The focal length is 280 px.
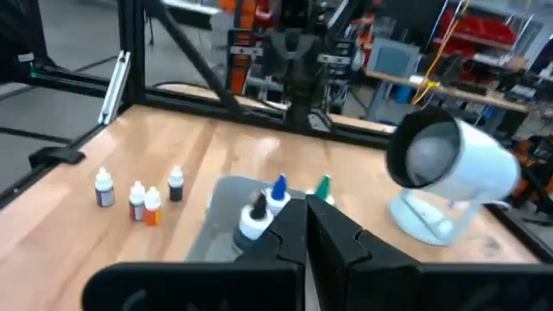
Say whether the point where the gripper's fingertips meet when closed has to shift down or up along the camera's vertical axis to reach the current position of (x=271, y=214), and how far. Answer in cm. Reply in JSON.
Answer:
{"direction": "down", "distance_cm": 3.2}

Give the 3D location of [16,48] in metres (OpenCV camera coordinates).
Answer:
(-0.516, -0.213, 0.549)

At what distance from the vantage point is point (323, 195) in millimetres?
273

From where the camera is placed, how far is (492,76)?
3.229 m

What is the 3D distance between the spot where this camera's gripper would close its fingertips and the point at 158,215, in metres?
0.271

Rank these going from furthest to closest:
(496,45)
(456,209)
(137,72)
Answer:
(496,45)
(137,72)
(456,209)

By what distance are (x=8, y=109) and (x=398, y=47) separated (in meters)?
2.835

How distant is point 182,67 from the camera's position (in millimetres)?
3079

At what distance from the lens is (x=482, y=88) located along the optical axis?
2441 millimetres

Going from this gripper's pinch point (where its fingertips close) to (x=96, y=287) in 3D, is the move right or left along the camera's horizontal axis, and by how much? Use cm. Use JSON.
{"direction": "left", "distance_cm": 3.4}

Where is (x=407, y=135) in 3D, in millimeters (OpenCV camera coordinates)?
(188, -31, 407)

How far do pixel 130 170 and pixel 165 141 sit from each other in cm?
10.4

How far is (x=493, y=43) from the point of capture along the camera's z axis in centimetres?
327.5

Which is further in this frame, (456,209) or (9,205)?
(456,209)

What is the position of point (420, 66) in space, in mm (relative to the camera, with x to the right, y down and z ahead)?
(1241, -792, 2433)

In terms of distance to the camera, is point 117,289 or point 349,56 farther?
point 349,56

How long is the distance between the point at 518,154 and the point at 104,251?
9.902 ft

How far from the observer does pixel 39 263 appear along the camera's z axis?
0.263m

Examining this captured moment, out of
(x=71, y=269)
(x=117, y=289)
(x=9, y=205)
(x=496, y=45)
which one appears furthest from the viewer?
(x=496, y=45)

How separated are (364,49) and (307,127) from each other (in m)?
1.717

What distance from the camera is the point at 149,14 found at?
0.551m

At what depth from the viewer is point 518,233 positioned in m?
0.470

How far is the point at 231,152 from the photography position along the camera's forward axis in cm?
51.4

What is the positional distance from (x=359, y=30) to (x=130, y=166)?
201.6cm

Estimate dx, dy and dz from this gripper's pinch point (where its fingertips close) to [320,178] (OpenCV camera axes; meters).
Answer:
(0.066, 0.020, 0.394)

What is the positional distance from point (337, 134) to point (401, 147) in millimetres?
250

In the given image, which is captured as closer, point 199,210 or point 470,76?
point 199,210
